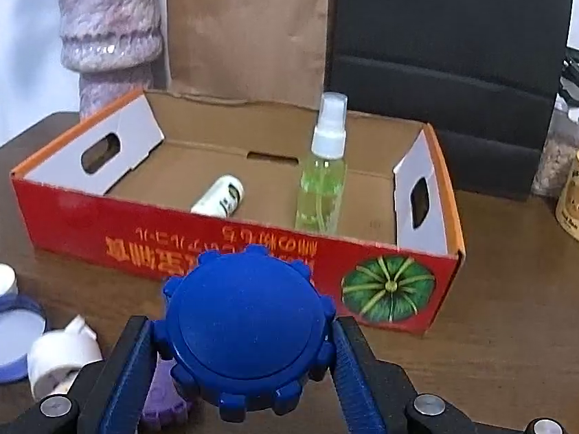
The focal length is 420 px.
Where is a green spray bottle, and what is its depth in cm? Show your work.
Location: (322, 174)
Edges: (302, 161), (345, 166)
Size in the image = sqrt((345 - 302)^2 + (166 - 161)^2) = 43 px
True size ≈ 3.0 cm
Depth = focal length * true size / size in the image = 420 * 3.0 / 43 = 29.3 cm
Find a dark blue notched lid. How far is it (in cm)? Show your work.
Location: (244, 332)
Edges: (177, 382), (313, 284)
Size in the image = sqrt((313 - 177)^2 + (382 - 284)^2) = 168 px
True size ≈ 4.7 cm
Depth = focal length * true size / size in the image = 420 * 4.7 / 168 = 11.8 cm
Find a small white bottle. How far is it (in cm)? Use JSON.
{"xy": [219, 194], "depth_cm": 35.0}
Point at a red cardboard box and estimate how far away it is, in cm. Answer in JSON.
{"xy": [145, 239], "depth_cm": 28.1}
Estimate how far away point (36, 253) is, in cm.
32.7
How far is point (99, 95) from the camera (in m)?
0.49
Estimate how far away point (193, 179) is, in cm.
42.9
